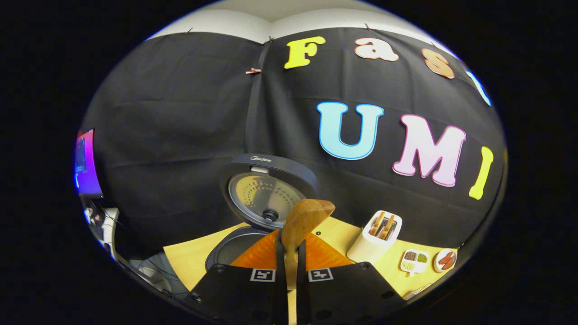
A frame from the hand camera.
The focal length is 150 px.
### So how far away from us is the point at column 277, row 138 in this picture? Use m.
0.881 m.

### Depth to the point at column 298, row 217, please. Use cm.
9.7 cm.

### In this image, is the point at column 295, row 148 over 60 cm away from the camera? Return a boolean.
True

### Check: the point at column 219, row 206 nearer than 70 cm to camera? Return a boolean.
False

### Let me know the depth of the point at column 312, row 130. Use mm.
760 mm.

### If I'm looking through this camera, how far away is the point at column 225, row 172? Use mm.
255 mm.

